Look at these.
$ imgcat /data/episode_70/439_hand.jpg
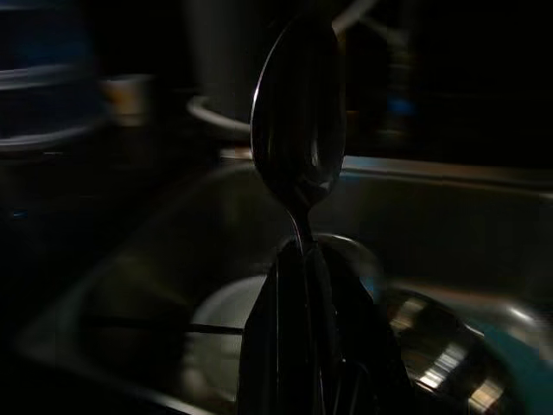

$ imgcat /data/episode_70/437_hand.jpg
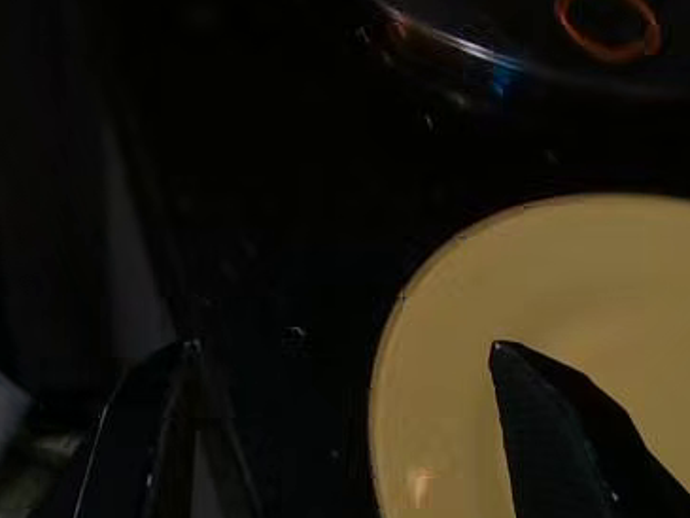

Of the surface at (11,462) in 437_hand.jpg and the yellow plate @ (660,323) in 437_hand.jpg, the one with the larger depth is the surface at (11,462) in 437_hand.jpg.
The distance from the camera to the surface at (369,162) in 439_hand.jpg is 475 millimetres.
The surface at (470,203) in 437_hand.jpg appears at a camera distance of 285 millimetres.
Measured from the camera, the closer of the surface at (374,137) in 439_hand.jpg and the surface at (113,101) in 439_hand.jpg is the surface at (374,137) in 439_hand.jpg.
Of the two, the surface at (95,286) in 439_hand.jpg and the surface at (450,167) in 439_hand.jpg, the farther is the surface at (450,167) in 439_hand.jpg.
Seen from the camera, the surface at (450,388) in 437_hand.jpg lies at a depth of 204 millimetres.
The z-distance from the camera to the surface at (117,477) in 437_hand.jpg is 77 millimetres.
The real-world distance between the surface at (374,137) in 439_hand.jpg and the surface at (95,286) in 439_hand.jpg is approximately 392 millimetres.
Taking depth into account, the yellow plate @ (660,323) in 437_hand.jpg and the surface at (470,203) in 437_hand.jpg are 80 millimetres apart.
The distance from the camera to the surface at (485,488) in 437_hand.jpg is 186 millimetres.
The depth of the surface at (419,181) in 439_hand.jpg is 448 millimetres.
